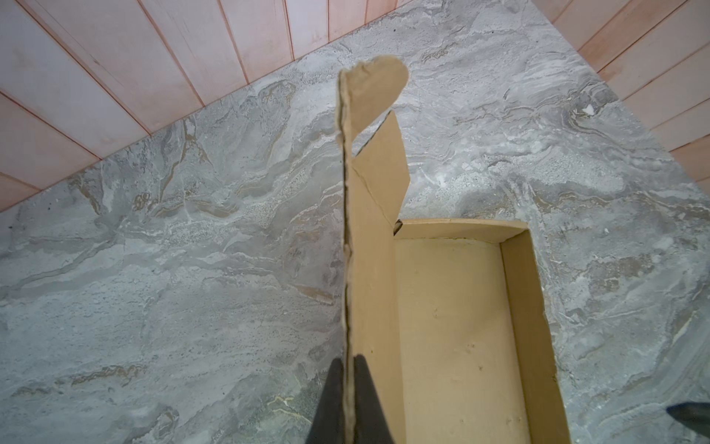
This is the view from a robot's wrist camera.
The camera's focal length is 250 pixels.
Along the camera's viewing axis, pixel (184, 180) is 0.316 m out.
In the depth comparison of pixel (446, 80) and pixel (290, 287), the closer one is pixel (290, 287).
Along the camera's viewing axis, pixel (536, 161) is 0.378 m out.
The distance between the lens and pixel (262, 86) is 0.356 m.
